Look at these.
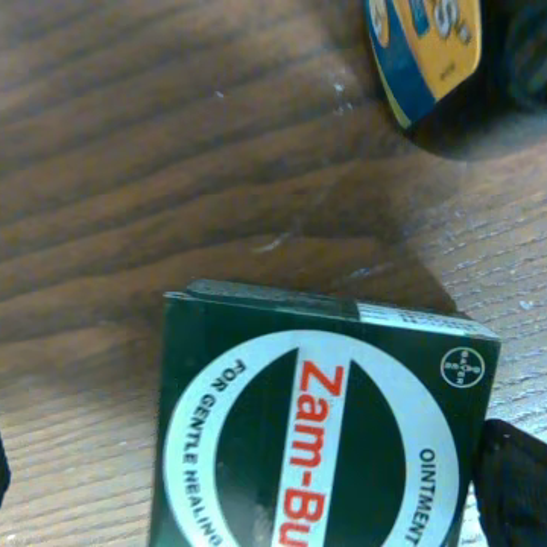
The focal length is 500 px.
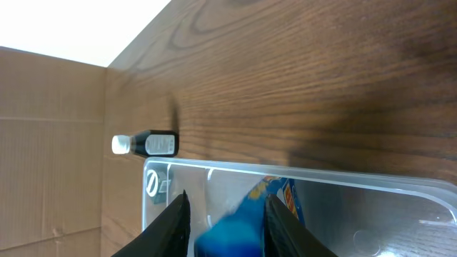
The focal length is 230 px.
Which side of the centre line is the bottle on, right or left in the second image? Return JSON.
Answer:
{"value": "left"}
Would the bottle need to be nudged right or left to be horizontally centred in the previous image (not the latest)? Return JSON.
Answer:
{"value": "left"}
